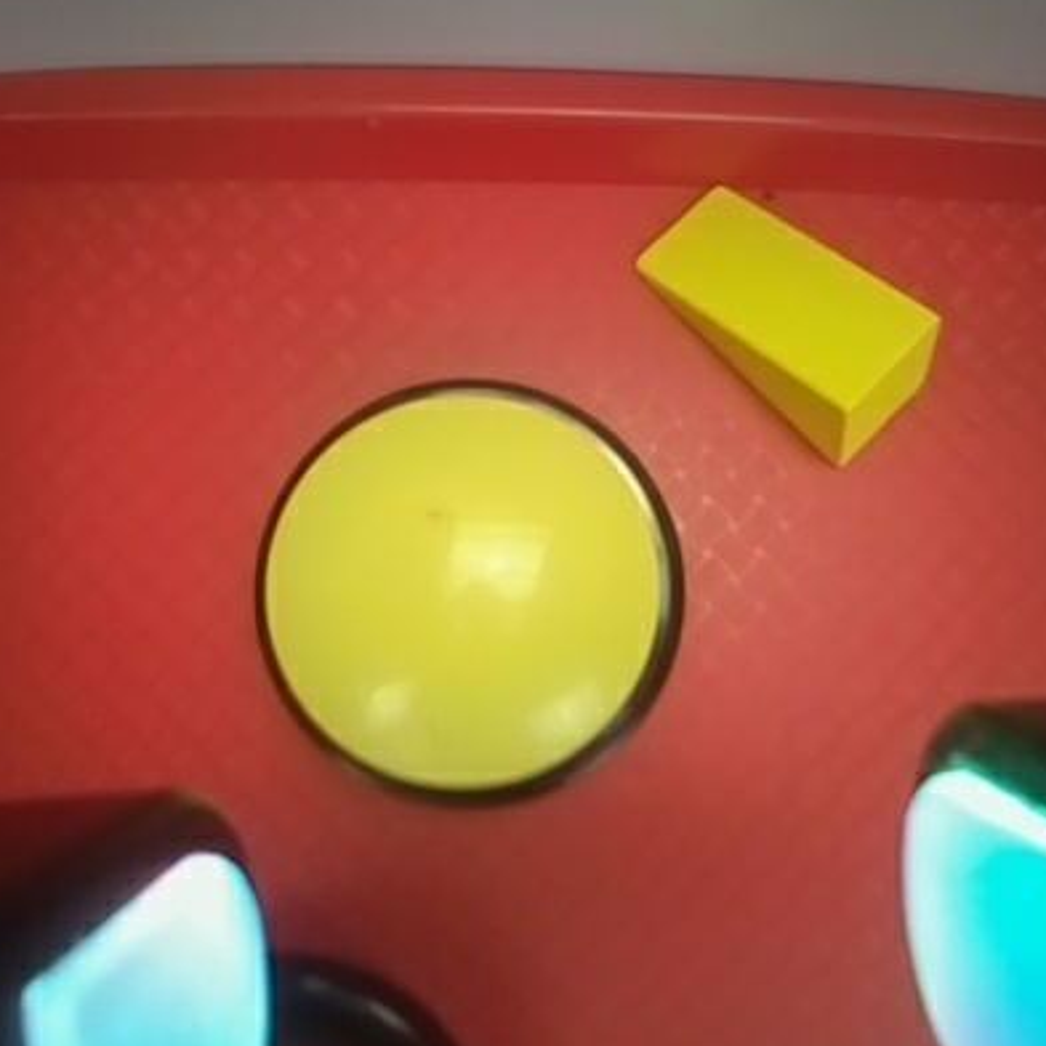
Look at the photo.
For a two-finger grasp, how wide is the small yellow wedge block, in centimetres?
Answer: 3.2
The yellow button width, in centimetres?
Answer: 7.5
Report the longest visible dimension of the small yellow wedge block. Answer in centimetres.
Answer: 6.4
How far is the small yellow wedge block from me, looking through this camera, in centimetres?
Answer: 18.2
